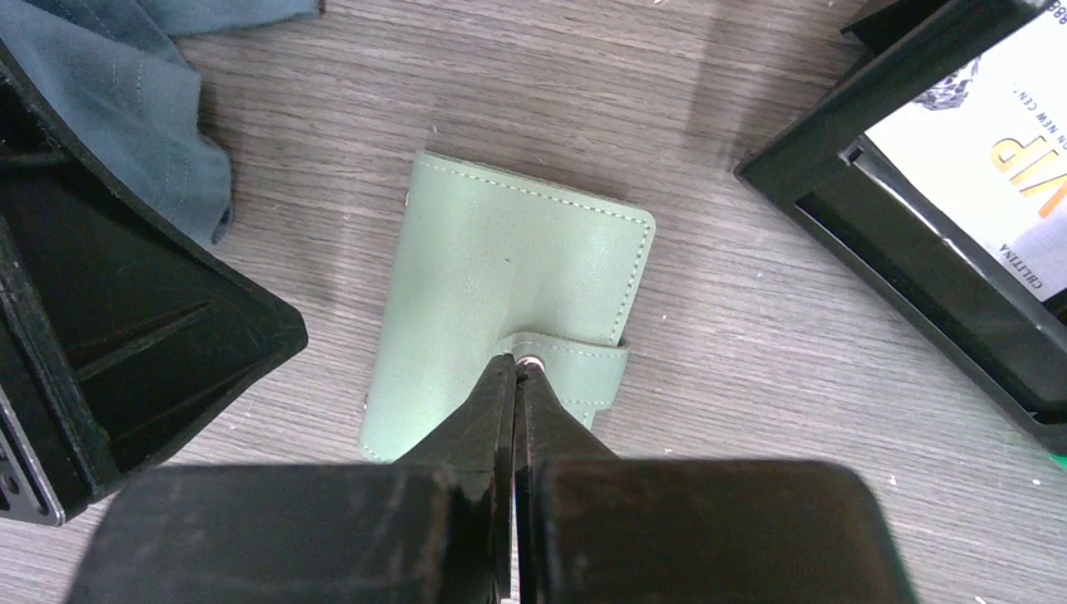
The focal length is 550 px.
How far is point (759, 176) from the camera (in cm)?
13.6
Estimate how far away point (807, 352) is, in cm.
18.0
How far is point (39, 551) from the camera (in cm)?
23.7
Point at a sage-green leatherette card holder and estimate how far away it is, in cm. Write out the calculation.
Position in the image: (520, 251)
Edges: (387, 303), (625, 352)
Size in the image = sqrt((625 - 387)^2 + (352 - 303)^2) = 243 px
Physical size ≈ 7.7 cm
Depth = focal length * physical size / size in the image = 550 * 7.7 / 243 = 17.4 cm
